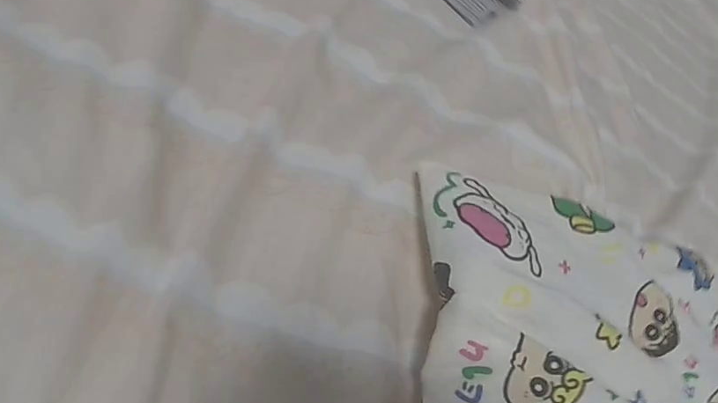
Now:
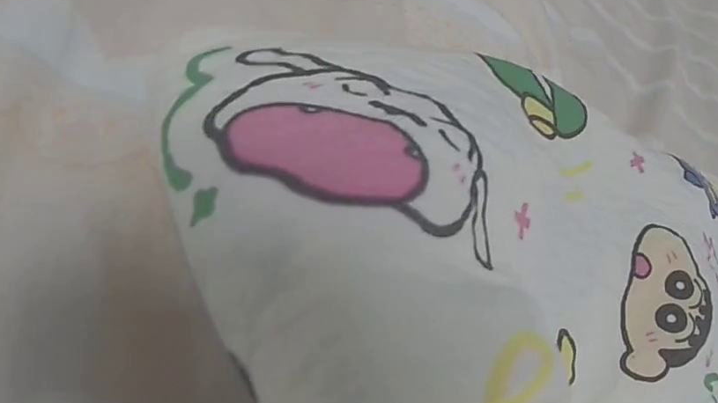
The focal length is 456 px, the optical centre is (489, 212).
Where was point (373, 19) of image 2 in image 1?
[494, 159]
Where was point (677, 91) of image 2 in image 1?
[711, 186]
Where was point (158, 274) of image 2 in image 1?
[404, 279]
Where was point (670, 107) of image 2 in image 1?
[699, 201]
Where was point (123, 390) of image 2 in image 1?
[390, 319]
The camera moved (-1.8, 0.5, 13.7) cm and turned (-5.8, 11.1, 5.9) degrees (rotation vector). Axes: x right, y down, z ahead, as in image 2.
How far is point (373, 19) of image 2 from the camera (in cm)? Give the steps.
Match in image 1: (494, 159)
Lens distortion: too large to triangulate
Depth by eye ≈ 14.7 cm
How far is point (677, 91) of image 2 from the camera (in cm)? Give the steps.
Match in image 1: (711, 186)
Lens distortion: too large to triangulate
Depth by eye ≈ 37.1 cm
